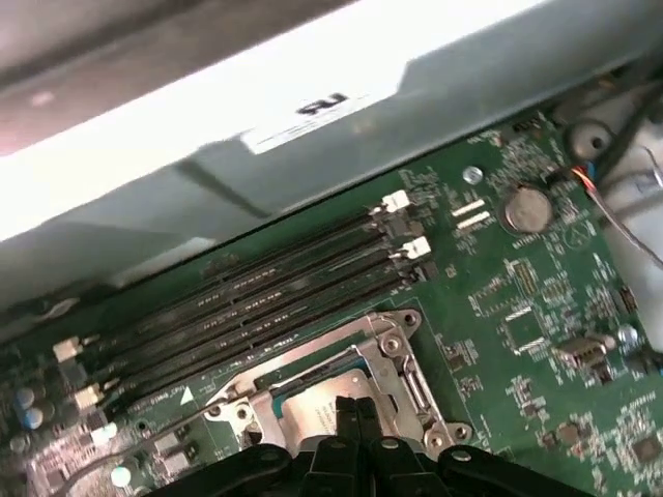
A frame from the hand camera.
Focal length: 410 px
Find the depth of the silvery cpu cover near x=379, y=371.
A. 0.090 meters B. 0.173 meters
B. 0.173 meters

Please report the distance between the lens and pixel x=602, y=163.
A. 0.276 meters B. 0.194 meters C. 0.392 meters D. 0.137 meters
B. 0.194 meters

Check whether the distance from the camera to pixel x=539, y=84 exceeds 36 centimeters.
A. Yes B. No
B. No

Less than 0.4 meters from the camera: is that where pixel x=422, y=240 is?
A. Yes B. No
A. Yes

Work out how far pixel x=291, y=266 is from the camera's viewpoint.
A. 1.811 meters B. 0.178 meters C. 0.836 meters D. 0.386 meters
B. 0.178 meters

